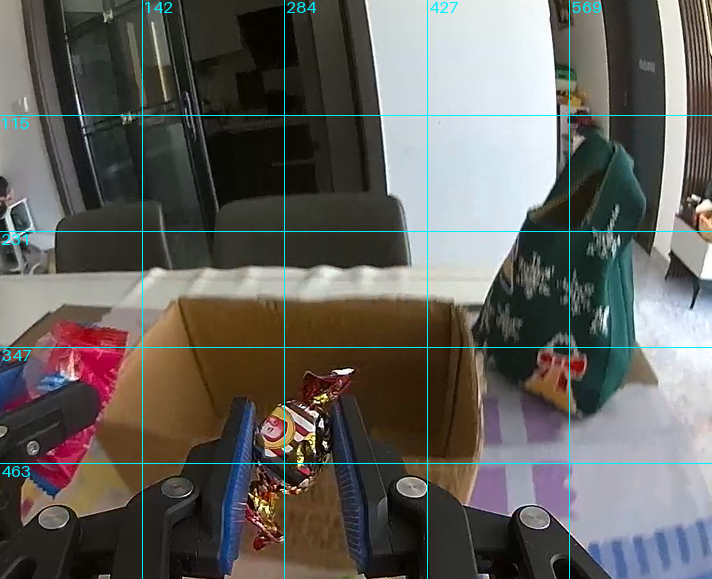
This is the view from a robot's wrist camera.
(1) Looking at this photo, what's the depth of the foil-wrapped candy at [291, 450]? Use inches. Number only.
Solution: 4.2
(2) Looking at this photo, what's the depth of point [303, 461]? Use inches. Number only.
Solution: 4.2
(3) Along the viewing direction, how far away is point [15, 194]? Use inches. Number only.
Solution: 64.1
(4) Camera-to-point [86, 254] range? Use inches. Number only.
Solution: 34.8
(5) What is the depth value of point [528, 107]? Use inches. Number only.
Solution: 46.8
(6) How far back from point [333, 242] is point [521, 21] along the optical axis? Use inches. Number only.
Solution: 12.3
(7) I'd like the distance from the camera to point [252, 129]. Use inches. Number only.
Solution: 106.7
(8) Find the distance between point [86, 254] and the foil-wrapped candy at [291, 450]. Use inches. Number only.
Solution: 40.4
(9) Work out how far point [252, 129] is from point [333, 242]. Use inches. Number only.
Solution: 91.9
